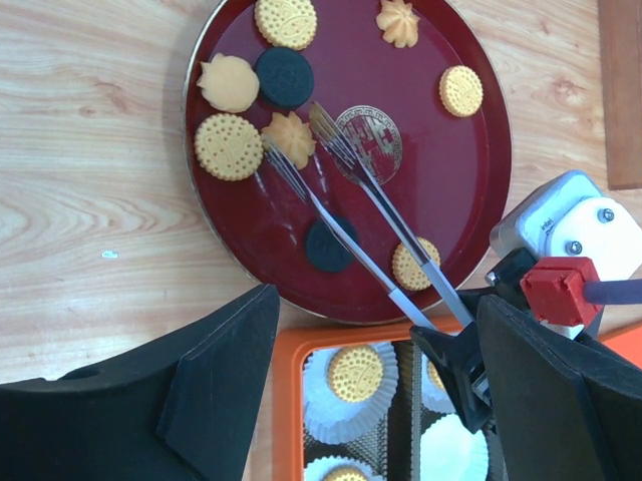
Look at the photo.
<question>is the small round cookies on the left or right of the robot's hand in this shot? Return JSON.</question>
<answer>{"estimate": "left"}</answer>
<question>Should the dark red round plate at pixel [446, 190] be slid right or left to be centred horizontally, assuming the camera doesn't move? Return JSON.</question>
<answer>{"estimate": "left"}</answer>
